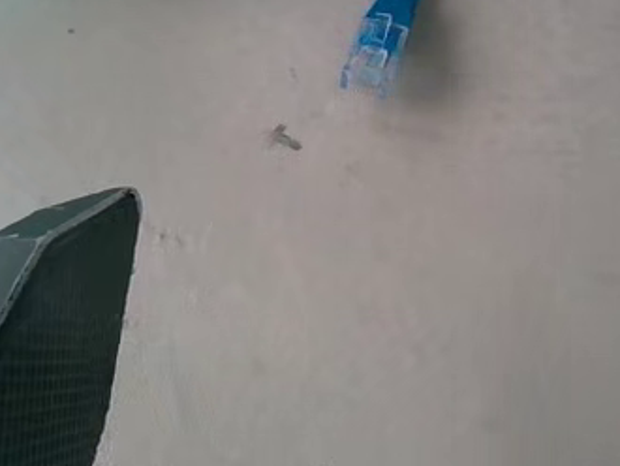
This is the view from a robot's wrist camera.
Which of these two is further from the camera: the grey tabletop at x=519, y=354, the surface at x=160, y=141? Answer: surface at x=160, y=141
In this photo, does the surface at x=551, y=292 lie less than 7 centimeters from the point the shot was taken from? (yes/no) Answer: no
I'd like the distance from the camera to the surface at x=558, y=350. Use cm. Answer: 13.8
what is distance of the surface at x=213, y=141 to the camera
Use cm. Answer: 17.1
At what distance from the camera does the surface at x=265, y=239 appear (cm)? Answer: 15.5
i need the depth for the surface at x=431, y=260
Use cm. Answer: 15.1
What is the depth value of the surface at x=483, y=181 (cm)? Answer: 16.2
